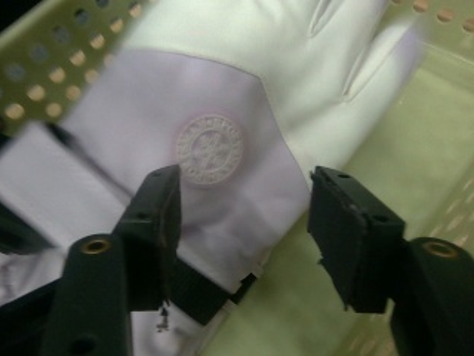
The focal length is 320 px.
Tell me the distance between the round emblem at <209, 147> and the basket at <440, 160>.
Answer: 0.138 m
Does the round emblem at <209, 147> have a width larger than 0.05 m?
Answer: No
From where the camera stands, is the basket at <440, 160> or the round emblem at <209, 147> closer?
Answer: The round emblem
